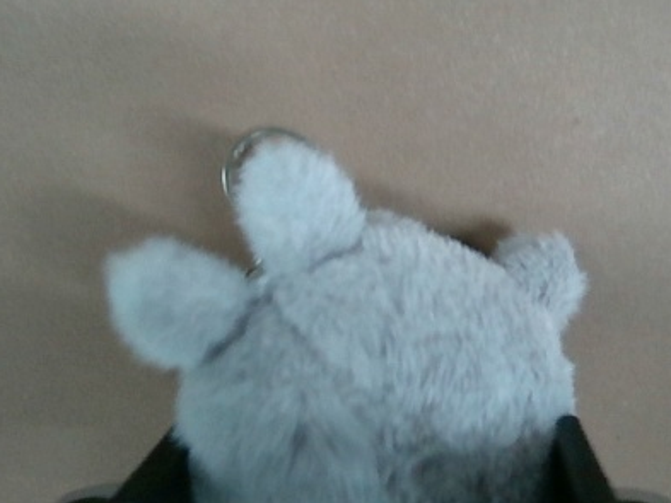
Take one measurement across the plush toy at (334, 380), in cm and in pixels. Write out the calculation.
Actual size ≈ 10.7 cm
Endpoints: (147, 362), (573, 404)
Size in pixels = sqrt((573 - 147)^2 + (404 - 362)^2) = 428 px
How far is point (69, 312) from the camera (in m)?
0.16
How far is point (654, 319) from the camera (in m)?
0.19
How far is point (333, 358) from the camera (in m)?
0.13
